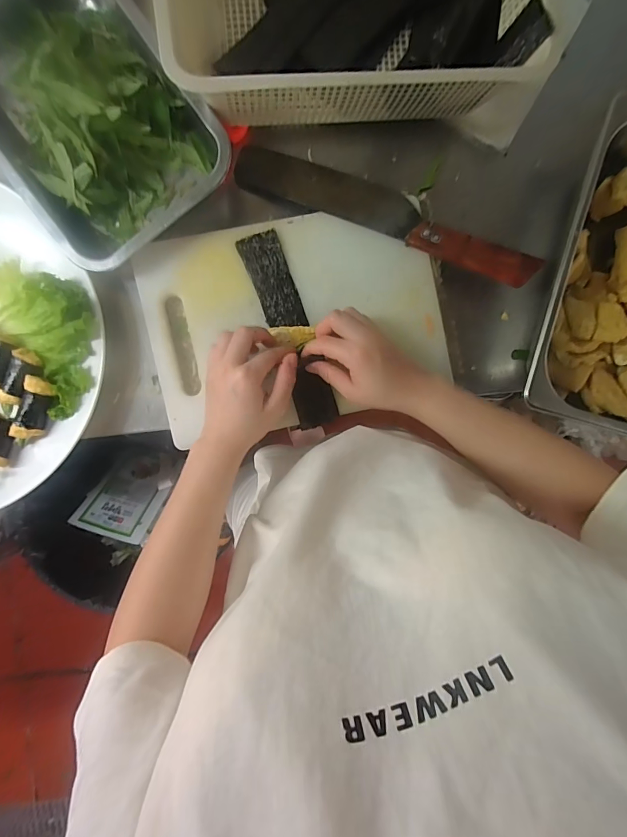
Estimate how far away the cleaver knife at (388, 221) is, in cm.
42.5
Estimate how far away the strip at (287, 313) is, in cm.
43.1
